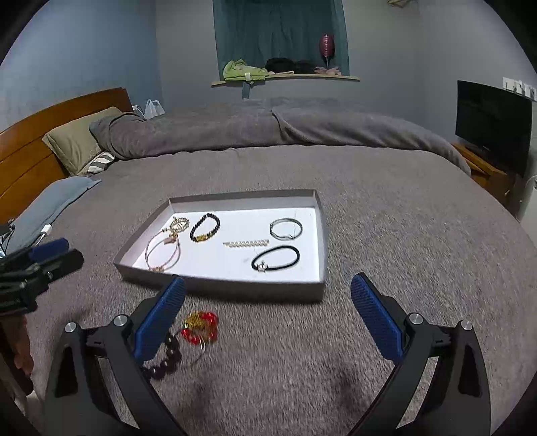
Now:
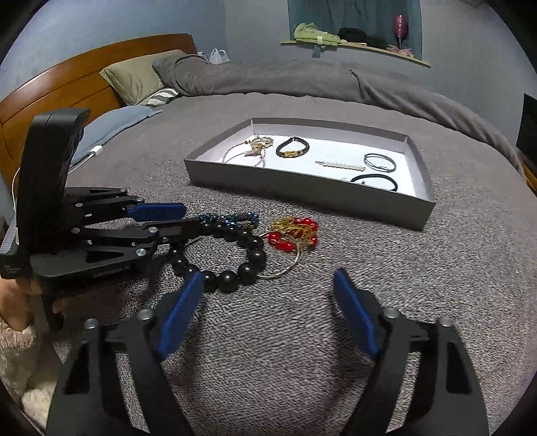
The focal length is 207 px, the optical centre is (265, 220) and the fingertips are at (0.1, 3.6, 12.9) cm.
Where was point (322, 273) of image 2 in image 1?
[220, 361]
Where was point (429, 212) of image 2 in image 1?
[322, 289]
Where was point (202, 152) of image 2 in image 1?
[127, 249]
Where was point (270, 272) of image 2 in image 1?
[185, 363]
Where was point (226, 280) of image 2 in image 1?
[154, 373]
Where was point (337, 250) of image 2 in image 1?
[234, 339]
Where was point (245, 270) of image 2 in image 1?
[165, 365]
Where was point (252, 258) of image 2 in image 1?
[170, 354]
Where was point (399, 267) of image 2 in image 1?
[288, 348]
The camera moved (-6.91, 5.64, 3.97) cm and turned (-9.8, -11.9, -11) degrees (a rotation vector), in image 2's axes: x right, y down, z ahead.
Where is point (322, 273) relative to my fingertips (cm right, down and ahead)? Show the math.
Same point in image 1: (220, 361)
Lens distortion: too large to triangulate
Estimated depth ≈ 14.3 cm
Right of the camera ≈ 4.1 cm
Down from the camera ≈ 3.9 cm
From the fingertips = (right, down, depth) - fingertips = (4.1, 3.9, 14.3) - (0.1, 3.6, 12.9) = (4.0, 0.3, 1.4) cm
Would the fingertips close on that exact spot? maybe
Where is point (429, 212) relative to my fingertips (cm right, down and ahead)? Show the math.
Same point in image 1: (322, 289)
Lens distortion: too large to triangulate
Estimated depth ≈ 14.8 cm
Right of the camera ≈ 15.2 cm
Down from the camera ≈ -0.7 cm
From the fingertips = (right, down, depth) - fingertips = (15.2, -0.7, 14.8) - (0.1, 3.6, 12.9) = (15.1, -4.3, 1.9) cm
Would the fingertips close on that exact spot? no
